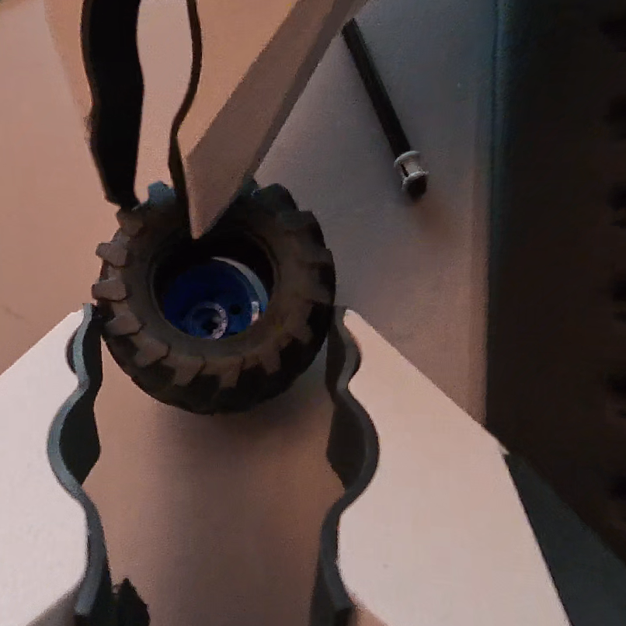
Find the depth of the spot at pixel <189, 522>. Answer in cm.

16.1 cm, roughly.

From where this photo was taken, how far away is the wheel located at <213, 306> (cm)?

About 15.6 cm from the camera.

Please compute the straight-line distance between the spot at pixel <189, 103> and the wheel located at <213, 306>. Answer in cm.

That's roughly 5.5 cm.

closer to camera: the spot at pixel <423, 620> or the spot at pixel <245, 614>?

The spot at pixel <423, 620> is closer to the camera.

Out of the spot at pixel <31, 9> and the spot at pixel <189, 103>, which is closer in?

That would be the spot at pixel <189, 103>.

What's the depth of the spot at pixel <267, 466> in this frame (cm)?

Depth: 16.4 cm.

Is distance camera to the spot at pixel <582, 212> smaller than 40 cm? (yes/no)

Yes.

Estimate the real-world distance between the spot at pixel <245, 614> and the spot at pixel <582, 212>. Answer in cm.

Straight line: 12.6 cm.

